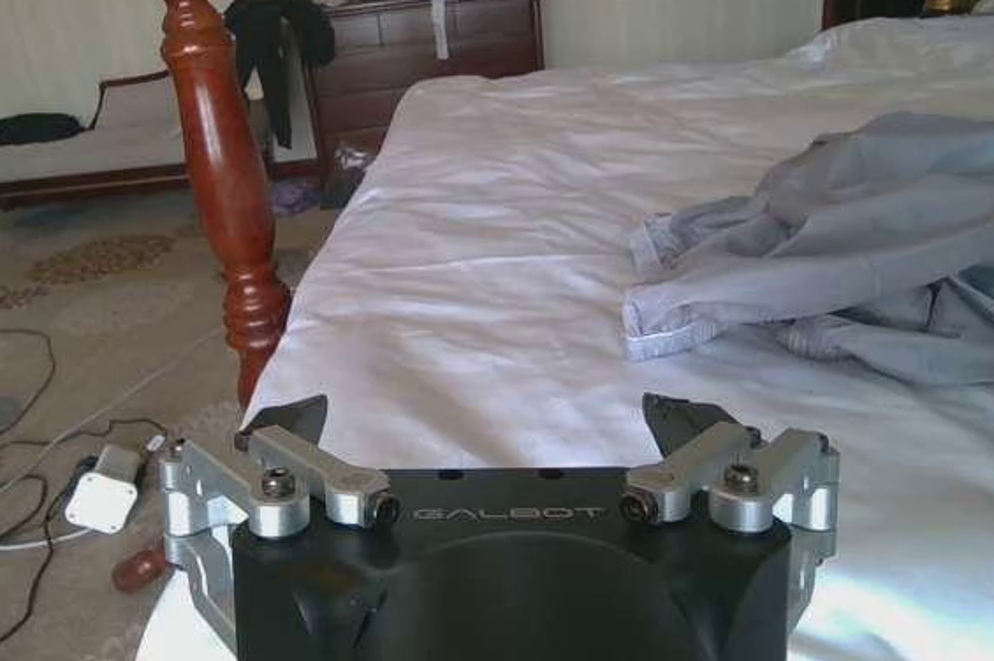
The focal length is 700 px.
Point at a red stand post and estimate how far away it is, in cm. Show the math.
Location: (210, 102)
Opposite edges: (179, 110), (241, 95)
Apparent size = √((241 − 179)² + (110 − 95)²) = 64 px
Physical size ≈ 7.6 cm
Depth = focal length × physical size ÷ apparent size = 700 × 7.6 ÷ 64 = 83.1 cm
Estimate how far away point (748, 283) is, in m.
0.389
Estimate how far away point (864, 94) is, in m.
1.156
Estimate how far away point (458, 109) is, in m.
1.453
